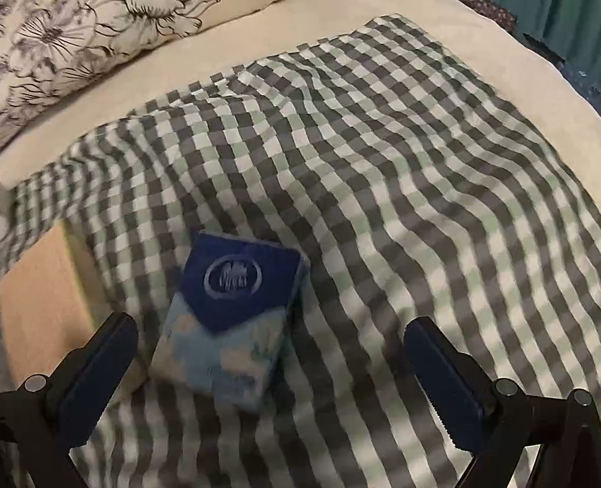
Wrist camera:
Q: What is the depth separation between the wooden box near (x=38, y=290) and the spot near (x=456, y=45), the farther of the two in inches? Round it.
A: 4 inches.
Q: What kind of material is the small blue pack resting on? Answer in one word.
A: Cloth
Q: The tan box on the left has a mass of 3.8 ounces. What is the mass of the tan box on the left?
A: The tan box on the left has a mass of 3.8 ounces.
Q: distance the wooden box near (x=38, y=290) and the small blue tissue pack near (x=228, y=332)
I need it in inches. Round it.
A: 4 inches.
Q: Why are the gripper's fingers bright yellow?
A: The gripper's fingers are not yellow; they are black.
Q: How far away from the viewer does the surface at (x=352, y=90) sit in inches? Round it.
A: 8 inches.
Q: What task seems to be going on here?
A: The open gripper seems to be reaching toward the small items on the checkered cloth, perhaps to pick up the blue pack.
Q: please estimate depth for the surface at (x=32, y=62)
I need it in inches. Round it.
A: 7 inches.
